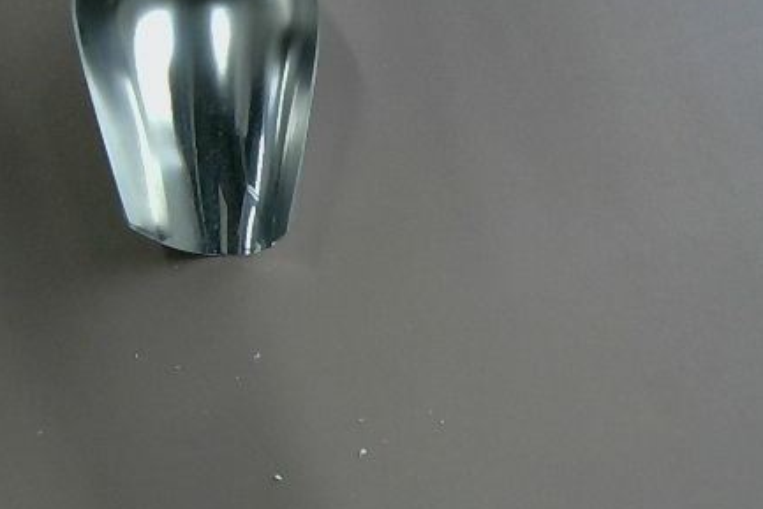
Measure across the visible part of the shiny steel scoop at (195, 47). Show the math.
True size ≈ 9.3 cm
Opposite edges: (80, 47), (316, 47)
Size in the image = 316 - 80 = 236 px
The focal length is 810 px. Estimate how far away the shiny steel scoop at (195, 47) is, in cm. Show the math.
Distance = focal length · true size / size in the image = 810 · 9.3 / 236 = 31.9 cm
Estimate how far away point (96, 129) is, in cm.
36.1
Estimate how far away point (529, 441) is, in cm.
37.3
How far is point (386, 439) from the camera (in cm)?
37.0
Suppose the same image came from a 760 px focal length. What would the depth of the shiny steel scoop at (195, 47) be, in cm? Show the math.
Distance = focal length · true size / size in the image = 760 · 9.3 / 236 = 29.9 cm
